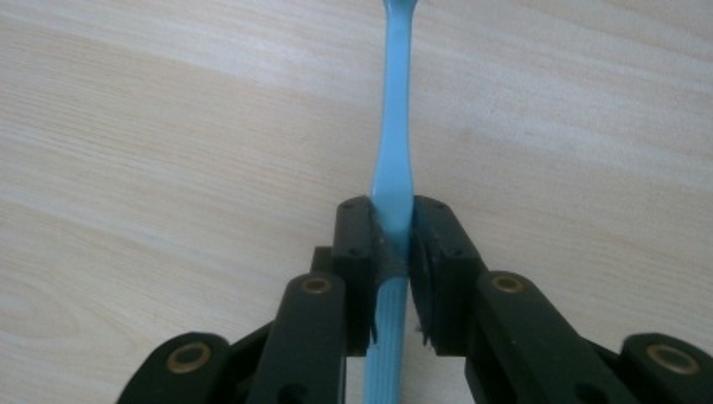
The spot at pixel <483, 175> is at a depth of 145 millimetres.
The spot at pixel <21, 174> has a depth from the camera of 174 millimetres.
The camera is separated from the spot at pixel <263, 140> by 156 millimetres.
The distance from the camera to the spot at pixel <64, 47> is 165 millimetres.
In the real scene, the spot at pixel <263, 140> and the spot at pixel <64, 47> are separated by 103 millimetres, point to point.
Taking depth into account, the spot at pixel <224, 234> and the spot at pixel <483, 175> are 113 millimetres apart.
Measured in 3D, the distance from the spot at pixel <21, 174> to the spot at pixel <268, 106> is 128 millimetres.
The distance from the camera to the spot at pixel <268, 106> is 154 millimetres.
